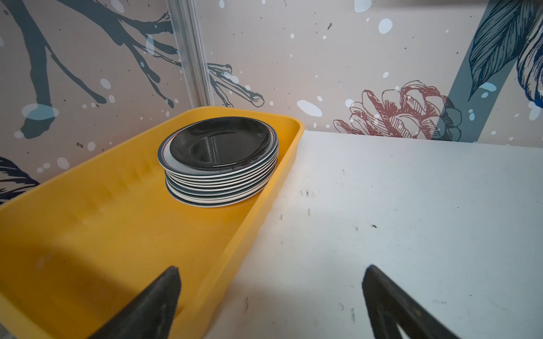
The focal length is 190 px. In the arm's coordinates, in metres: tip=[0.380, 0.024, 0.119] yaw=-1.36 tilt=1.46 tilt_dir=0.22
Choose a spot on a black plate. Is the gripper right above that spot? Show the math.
Black plate: at (223, 141)
Spot straight below the gripper: below the picture
Offset right in the picture ≈ -0.075 m
Offset up in the picture ≈ 0.232 m
Picture right, in the arm's axes = (cos(yaw), sin(yaw)) = (cos(-1.36), sin(-1.36)) = (0.209, -0.978)
Picture up, in the arm's axes = (-sin(yaw), cos(yaw)) = (0.978, 0.209)
Move = offset right · picture right + offset up · picture up = -0.075 · (0.209, -0.978) + 0.232 · (0.978, 0.209) = (0.211, 0.122) m
Target = tip + move = (0.380, 0.024) + (0.211, 0.122) = (0.591, 0.146) m
Length of the move = √(0.211² + 0.122²) = 0.244 m
Lined up (within 0.02 m)? 0.244 ≥ 0.02, so no
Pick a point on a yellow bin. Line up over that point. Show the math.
Yellow bin: at (97, 231)
Spot straight below the gripper: below the picture
Offset right in the picture ≈ -0.225 m
Offset up in the picture ≈ 0.115 m
Picture right, in the arm's axes = (cos(yaw), sin(yaw)) = (cos(-1.36), sin(-1.36)) = (0.209, -0.978)
Picture up, in the arm's axes = (-sin(yaw), cos(yaw)) = (0.978, 0.209)
Move = offset right · picture right + offset up · picture up = -0.225 · (0.209, -0.978) + 0.115 · (0.978, 0.209) = (0.065, 0.244) m
Target = tip + move = (0.380, 0.024) + (0.065, 0.244) = (0.445, 0.268) m
Length of the move = √(0.065² + 0.244²) = 0.253 m
Lined up before moving (within 0.02 m)? 0.253 ≥ 0.02, so no
